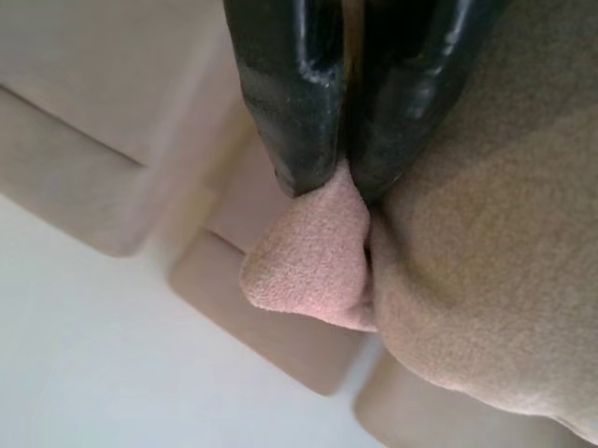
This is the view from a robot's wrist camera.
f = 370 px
> Need depth of pixel 518,286 from the camera.
The camera is 0.072 m from pixel 518,286.
> Looking at this photo, what's the depth of pixel 445,302?
0.081 m.
> I need the actual distance from pixel 465,219 to pixel 229,326, not the on-screen one.
~0.974 m
